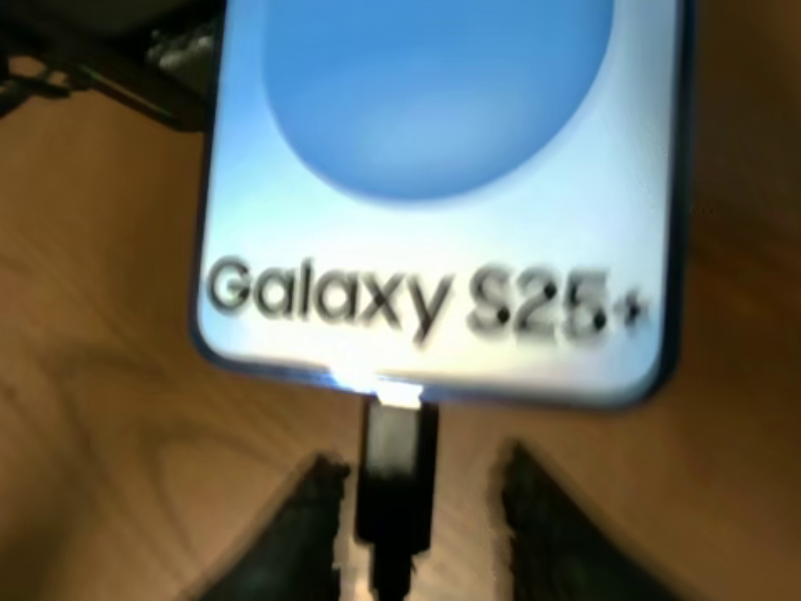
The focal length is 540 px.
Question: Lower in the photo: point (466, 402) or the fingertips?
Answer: the fingertips

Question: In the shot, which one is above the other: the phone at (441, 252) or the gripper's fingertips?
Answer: the phone at (441, 252)

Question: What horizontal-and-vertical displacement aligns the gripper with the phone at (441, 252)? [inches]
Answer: right by 0.2 inches, up by 1.8 inches

